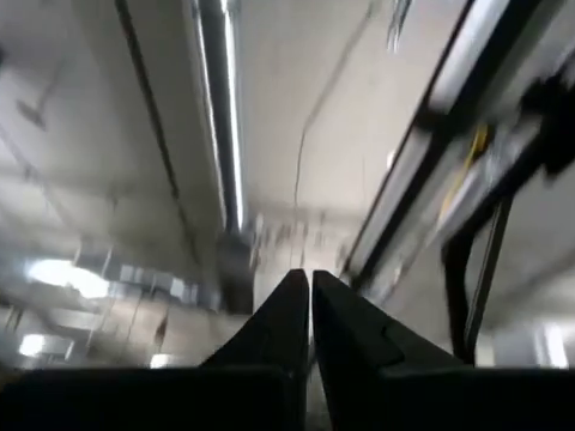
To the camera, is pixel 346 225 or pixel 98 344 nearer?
pixel 346 225

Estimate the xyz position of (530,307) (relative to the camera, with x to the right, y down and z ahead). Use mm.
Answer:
(2400, 909, 3877)

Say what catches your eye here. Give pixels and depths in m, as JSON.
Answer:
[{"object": "ceiling", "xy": [342, 156], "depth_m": 2.781}]

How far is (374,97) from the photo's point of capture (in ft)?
7.669

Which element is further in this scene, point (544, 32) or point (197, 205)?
point (197, 205)

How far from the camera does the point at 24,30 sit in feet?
7.259

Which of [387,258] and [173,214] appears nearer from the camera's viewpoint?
[387,258]

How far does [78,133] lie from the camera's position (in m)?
2.904

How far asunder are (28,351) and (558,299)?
6.344 meters

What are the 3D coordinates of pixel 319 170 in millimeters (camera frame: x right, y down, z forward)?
(236, -336, 2931)

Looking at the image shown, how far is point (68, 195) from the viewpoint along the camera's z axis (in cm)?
359.7

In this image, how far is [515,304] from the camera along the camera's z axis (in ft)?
12.718

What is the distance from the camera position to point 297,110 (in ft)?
8.013

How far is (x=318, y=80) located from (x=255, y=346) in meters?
2.337

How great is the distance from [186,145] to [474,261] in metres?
2.449

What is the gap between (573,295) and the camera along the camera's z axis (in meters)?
3.615

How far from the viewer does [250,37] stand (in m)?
2.030

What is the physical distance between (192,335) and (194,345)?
0.236 metres
